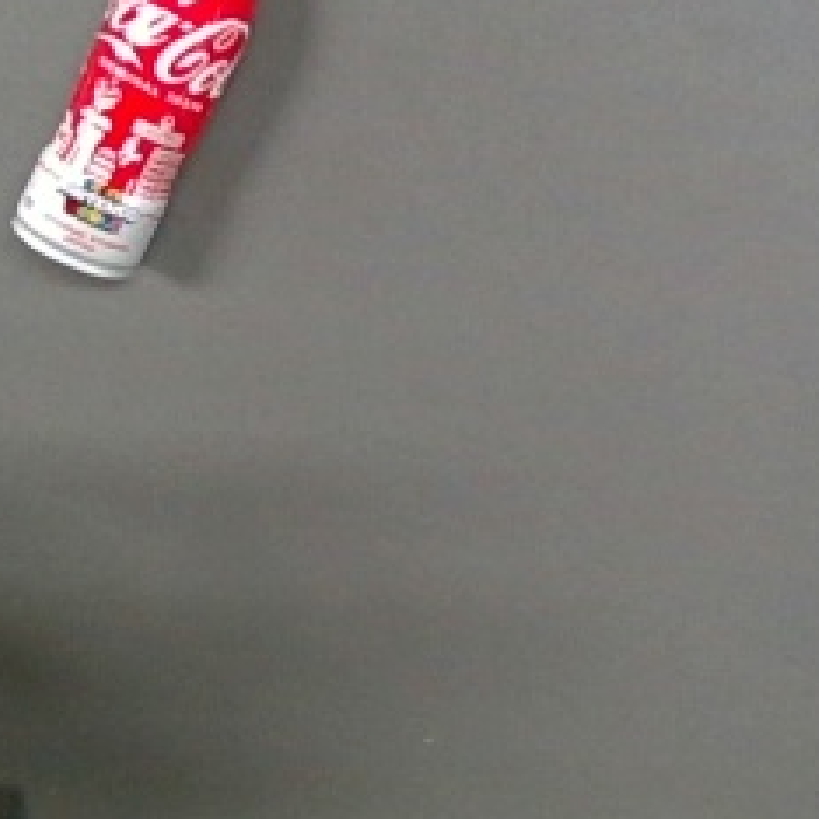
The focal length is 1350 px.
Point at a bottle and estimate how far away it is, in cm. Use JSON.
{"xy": [180, 15], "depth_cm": 51.0}
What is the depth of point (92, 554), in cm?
60.1
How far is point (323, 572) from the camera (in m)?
0.598
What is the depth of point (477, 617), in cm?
59.8
